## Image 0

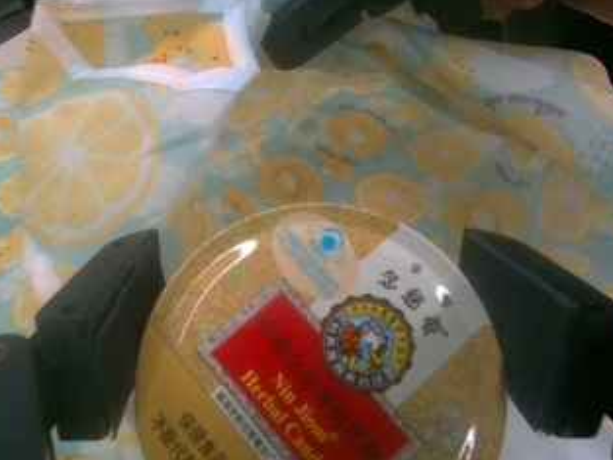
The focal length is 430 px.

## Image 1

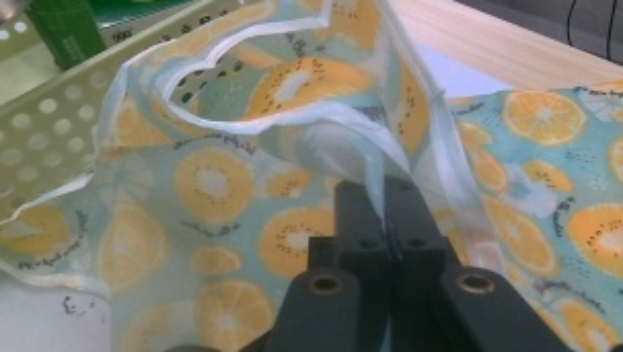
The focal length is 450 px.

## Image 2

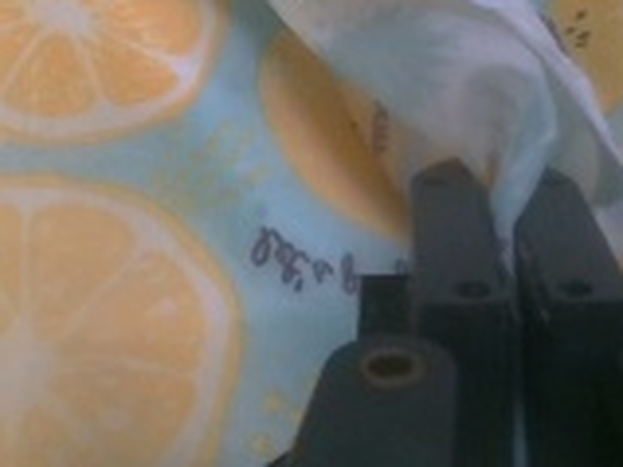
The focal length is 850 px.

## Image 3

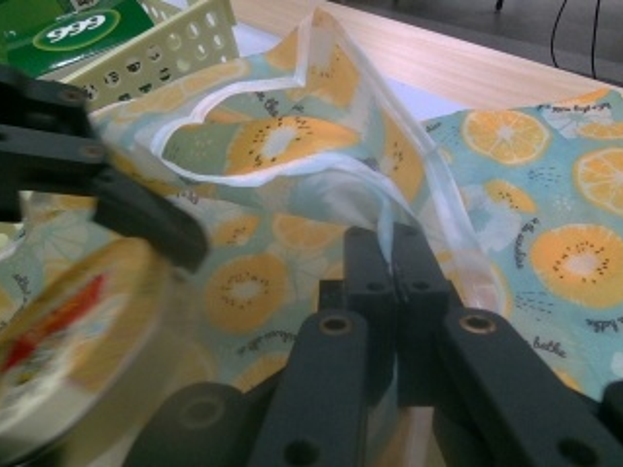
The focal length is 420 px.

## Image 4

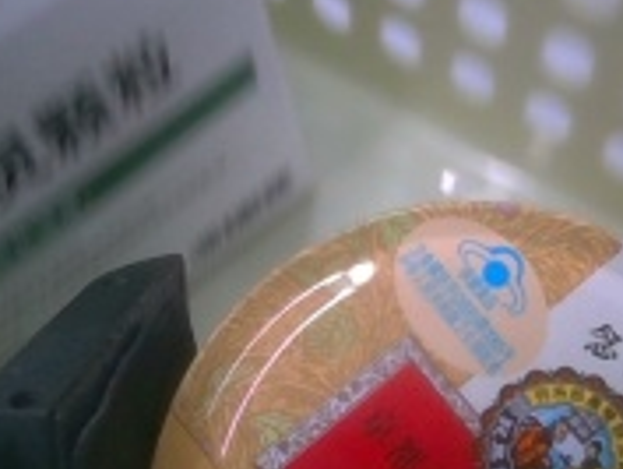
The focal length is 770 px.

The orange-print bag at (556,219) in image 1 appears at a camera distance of 24.2 cm.
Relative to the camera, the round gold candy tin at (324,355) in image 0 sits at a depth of 7.0 cm.
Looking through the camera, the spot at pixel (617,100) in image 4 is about 11.6 cm away.
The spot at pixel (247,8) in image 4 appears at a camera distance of 10.0 cm.
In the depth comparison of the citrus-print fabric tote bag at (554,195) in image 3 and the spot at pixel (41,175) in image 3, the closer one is the spot at pixel (41,175) in image 3.
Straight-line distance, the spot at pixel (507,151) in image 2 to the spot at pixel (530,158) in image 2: 0.3 cm.
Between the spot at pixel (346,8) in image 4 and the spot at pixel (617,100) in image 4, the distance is 5.2 cm.
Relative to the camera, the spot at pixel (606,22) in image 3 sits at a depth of 135.0 cm.
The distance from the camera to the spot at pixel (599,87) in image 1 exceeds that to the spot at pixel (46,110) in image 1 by 5.4 cm.
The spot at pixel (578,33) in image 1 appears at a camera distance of 137.9 cm.
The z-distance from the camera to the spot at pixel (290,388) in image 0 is 6.9 cm.
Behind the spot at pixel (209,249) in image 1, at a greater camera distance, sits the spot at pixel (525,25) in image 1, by 123.0 cm.
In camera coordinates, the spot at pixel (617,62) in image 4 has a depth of 11.0 cm.
